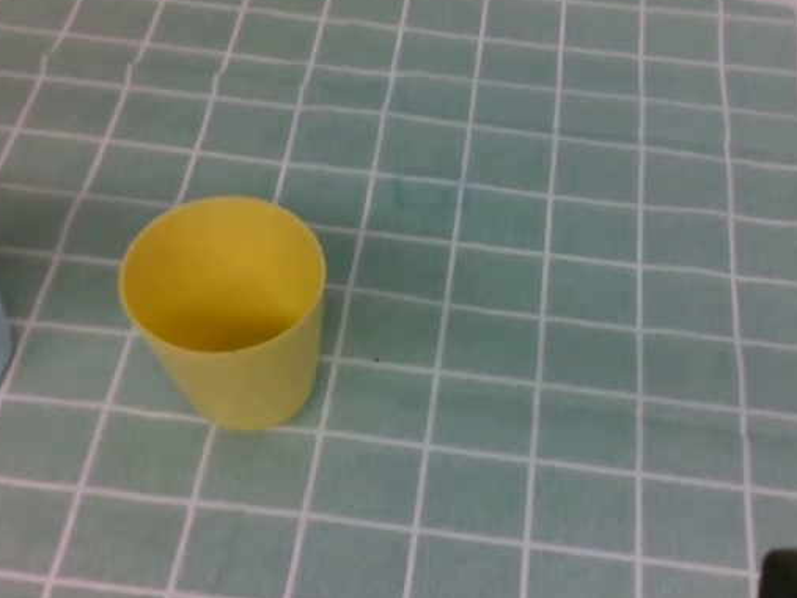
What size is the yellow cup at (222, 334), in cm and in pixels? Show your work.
Physical size ≈ 10.0 cm
Edges: (222, 197), (222, 425)
Size in pixels = 425 − 197 = 228 px
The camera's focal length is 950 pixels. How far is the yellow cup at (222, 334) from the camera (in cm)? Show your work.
Distance from the camera = focal length × physical size / size in pixels = 950 × 10.0 / 228 = 41.7 cm
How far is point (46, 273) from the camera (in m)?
0.470
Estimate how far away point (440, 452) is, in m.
0.433
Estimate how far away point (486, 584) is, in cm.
40.3
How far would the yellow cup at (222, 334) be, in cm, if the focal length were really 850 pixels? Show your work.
Distance from the camera = focal length × physical size / size in pixels = 850 × 10.0 / 228 = 37.3 cm
